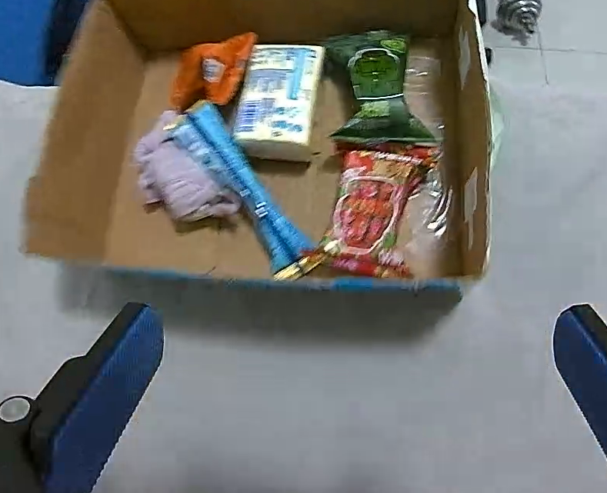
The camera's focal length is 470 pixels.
Prompt: Quick one: depth of pixel (427, 323)? I need it in centimeters.
Response: Maybe 35.0 centimetres.

Prompt: how far pixel (427, 323) from pixel (551, 144)
I need it in centimeters.
Response: It comes to 18.7 centimetres.

Prompt: Please report the distance between the lens and pixel (302, 41). I need it in centimeters.
Response: The depth is 41.0 centimetres.

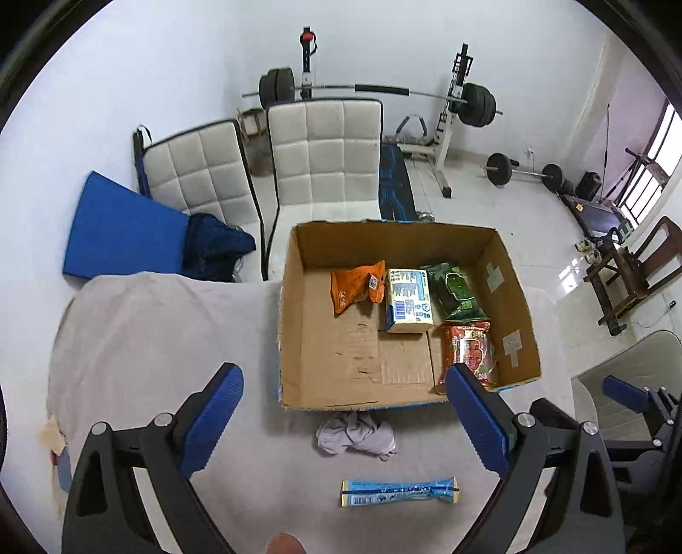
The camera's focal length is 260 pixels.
Prompt: Quick one: depth of pixel (128, 252)? I need it in centimeters.
Response: Maybe 55.2 centimetres.

Prompt: how far pixel (544, 333) from pixel (483, 278)
I need it in centimeters.
Response: It comes to 19.1 centimetres.

Prompt: Please report the distance between the lens and pixel (563, 287). I need it in centimeters.
Response: The depth is 130.1 centimetres.

